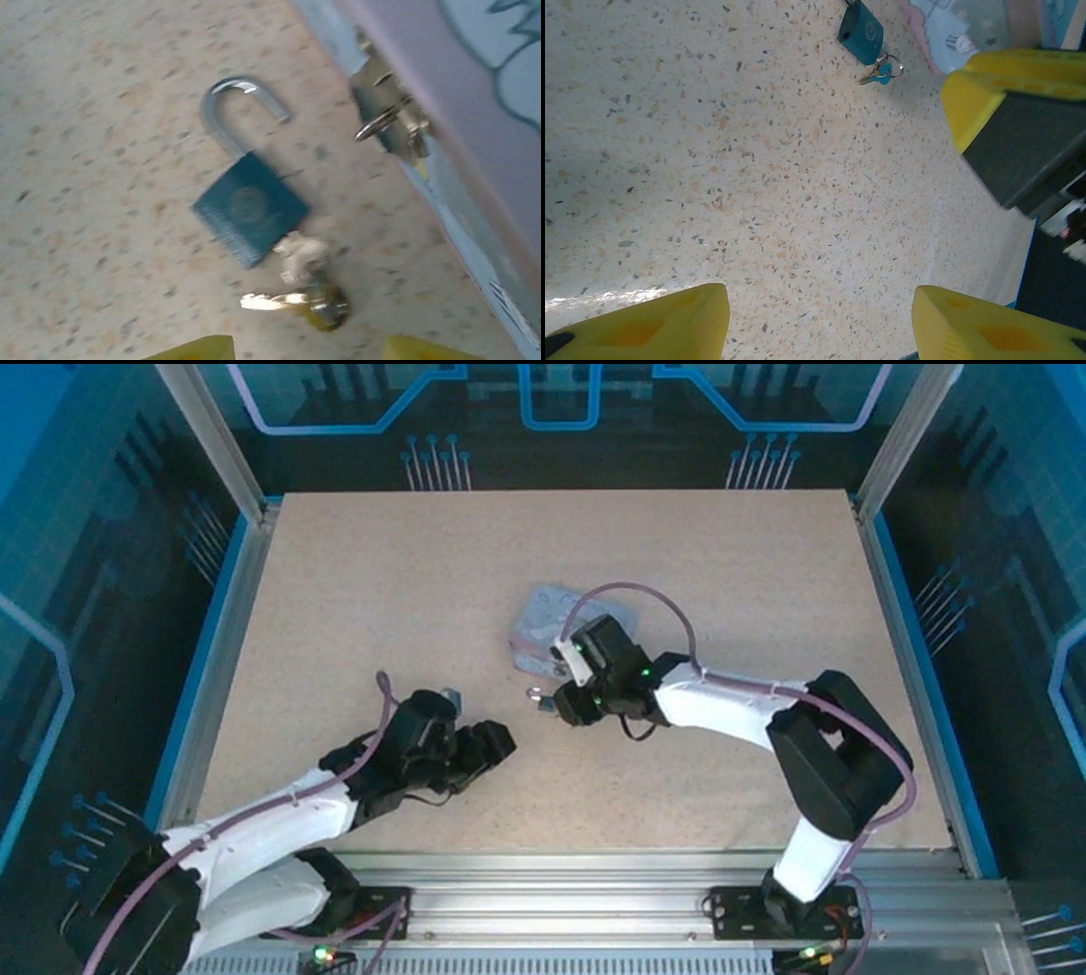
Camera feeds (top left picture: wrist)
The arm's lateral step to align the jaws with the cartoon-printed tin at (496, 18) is 2.6 centimetres to the right.
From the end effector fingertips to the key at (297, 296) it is 4.4 centimetres.
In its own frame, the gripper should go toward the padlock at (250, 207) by 1.6 centimetres to the left and 0.6 centimetres up.
